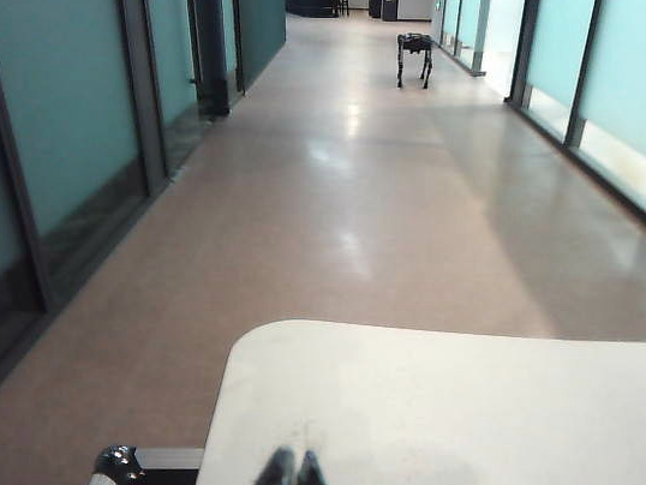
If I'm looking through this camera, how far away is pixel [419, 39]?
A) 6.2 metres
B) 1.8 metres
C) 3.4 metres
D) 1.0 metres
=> A
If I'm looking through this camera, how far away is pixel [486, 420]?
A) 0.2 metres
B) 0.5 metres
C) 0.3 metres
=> C
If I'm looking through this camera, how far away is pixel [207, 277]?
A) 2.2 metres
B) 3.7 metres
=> A
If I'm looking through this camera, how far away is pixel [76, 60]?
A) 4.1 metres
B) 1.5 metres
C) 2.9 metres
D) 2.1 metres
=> D
